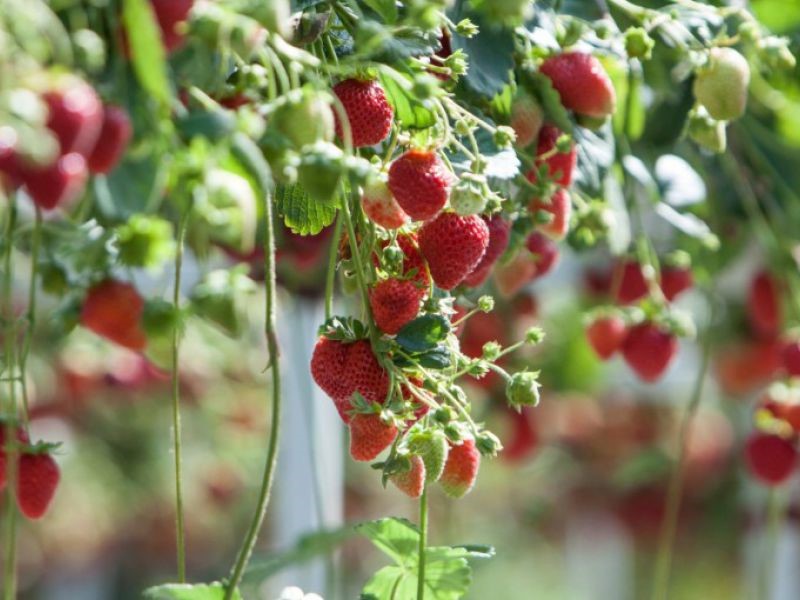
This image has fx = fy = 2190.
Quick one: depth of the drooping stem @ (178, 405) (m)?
1.044 meters
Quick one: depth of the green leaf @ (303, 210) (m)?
1.060 meters
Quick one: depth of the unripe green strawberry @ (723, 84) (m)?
1.102 meters
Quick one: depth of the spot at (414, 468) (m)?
1.011 meters
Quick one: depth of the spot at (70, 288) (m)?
1.251 meters
